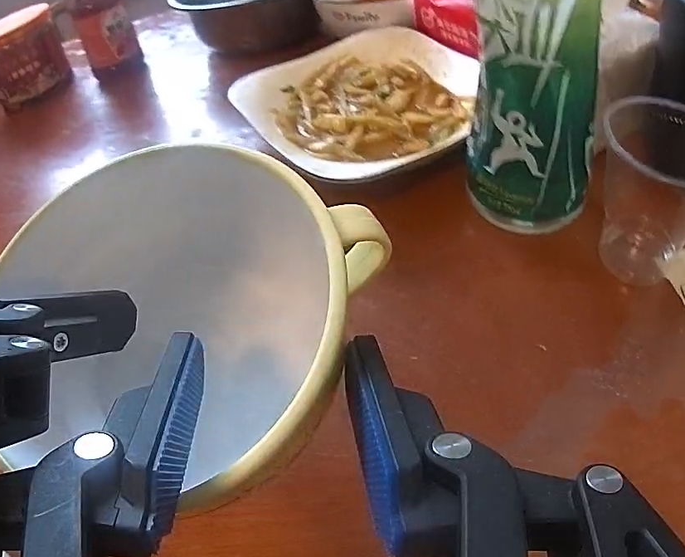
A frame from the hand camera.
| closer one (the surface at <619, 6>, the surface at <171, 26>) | surface at <619, 6> |
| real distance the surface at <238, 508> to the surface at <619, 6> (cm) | 33.6 |
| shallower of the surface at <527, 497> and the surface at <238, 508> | surface at <527, 497> |
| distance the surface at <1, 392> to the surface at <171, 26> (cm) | 60.6 |
